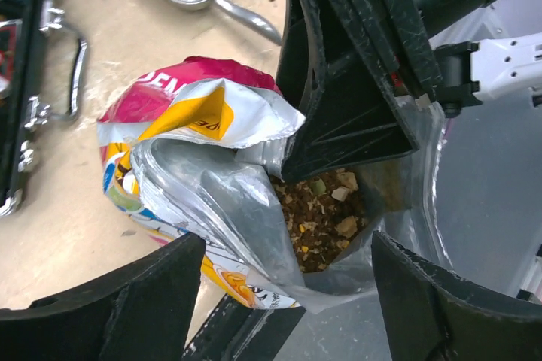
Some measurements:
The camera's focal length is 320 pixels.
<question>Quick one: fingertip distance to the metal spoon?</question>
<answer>From the end effector fingertips to the metal spoon it is 34.6cm.</answer>
